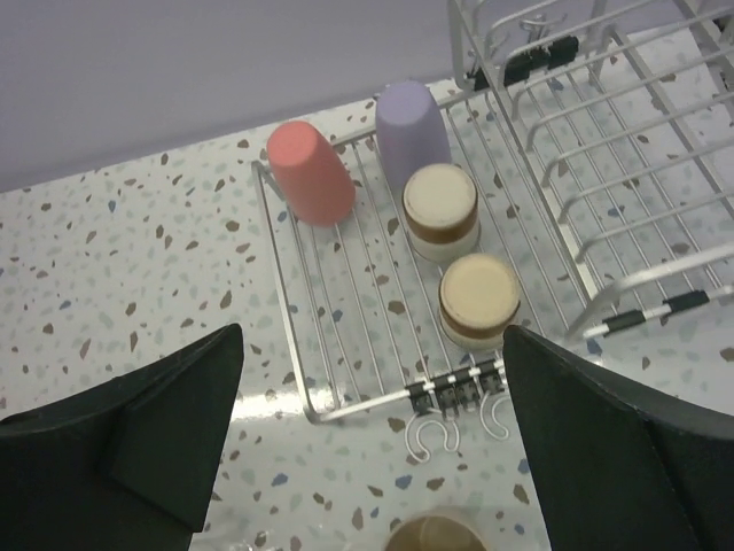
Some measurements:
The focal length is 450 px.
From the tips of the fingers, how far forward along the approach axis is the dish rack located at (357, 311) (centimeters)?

around 22.8 centimeters

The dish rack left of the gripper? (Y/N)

Y

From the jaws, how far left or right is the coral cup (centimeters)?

left: 6.1 centimeters

